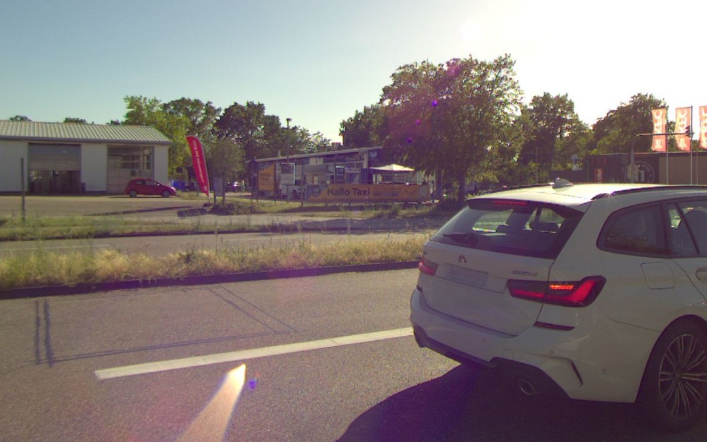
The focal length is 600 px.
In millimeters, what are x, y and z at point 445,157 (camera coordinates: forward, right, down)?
(30033, 4725, -3084)

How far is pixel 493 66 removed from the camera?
32567 mm

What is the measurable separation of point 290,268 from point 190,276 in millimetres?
1498

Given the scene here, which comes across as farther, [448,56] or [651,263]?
[448,56]

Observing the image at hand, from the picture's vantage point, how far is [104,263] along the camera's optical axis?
835cm

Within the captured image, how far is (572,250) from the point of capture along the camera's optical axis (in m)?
3.42

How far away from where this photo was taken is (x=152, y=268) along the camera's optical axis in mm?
8502

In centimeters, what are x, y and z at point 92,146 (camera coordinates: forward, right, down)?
(5279, -2265, -632)

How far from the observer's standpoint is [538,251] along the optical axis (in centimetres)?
340

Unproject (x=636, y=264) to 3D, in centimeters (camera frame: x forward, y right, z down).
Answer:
(350, 169, 25)

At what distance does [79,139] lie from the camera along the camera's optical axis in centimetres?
5227

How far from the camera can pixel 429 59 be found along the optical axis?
33.3 metres

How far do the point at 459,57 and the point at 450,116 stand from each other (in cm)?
370

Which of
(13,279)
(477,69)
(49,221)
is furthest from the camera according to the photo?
(477,69)

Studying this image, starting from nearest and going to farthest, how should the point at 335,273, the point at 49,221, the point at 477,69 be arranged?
the point at 335,273 < the point at 49,221 < the point at 477,69

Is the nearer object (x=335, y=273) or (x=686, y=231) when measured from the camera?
(x=686, y=231)

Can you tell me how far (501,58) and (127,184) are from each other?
3155cm

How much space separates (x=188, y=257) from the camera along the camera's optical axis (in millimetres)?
8946

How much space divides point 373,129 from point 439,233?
28923mm

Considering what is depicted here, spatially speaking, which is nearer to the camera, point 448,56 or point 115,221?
point 115,221

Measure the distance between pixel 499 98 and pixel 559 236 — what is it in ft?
101

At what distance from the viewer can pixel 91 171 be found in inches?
2083

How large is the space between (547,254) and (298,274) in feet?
19.8
